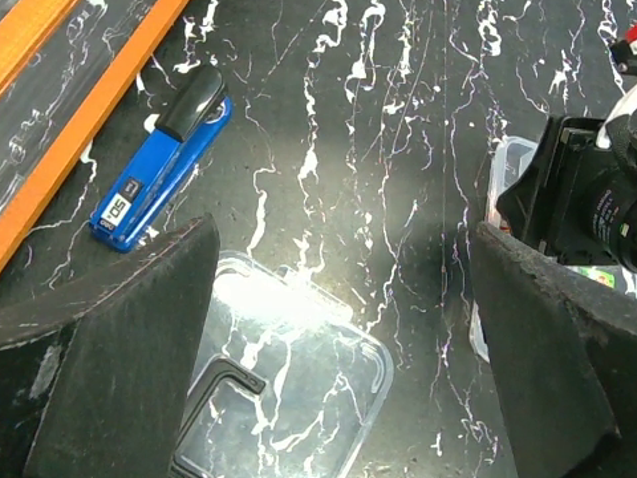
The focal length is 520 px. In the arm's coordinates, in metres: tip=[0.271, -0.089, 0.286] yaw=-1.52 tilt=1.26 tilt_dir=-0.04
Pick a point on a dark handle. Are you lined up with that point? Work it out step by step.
Dark handle: pixel (202, 96)
Going straight down, the gripper lands at: (246, 320)
Error right in the picture ≈ -0.049 m
Error up in the picture ≈ 0.153 m
Picture right, in the arm's axes = (cos(yaw), sin(yaw)) = (cos(-1.52), sin(-1.52)) = (0.051, -0.999)
Picture up, in the arm's axes = (-sin(yaw), cos(yaw)) = (0.999, 0.051)
Move = error right * picture right + error up * picture up = -0.049 * (0.051, -0.999) + 0.153 * (0.999, 0.051) = (0.150, 0.057) m
Target = tip + move = (0.271, -0.089) + (0.150, 0.057) = (0.421, -0.032) m
Distance to move = sqrt(0.150^2 + 0.057^2) = 0.160 m
Lined up (within 0.02 m)? 0.160 >= 0.02, so no
